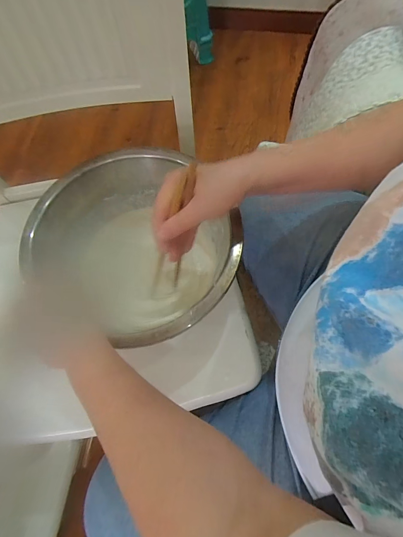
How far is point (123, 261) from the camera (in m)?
0.346
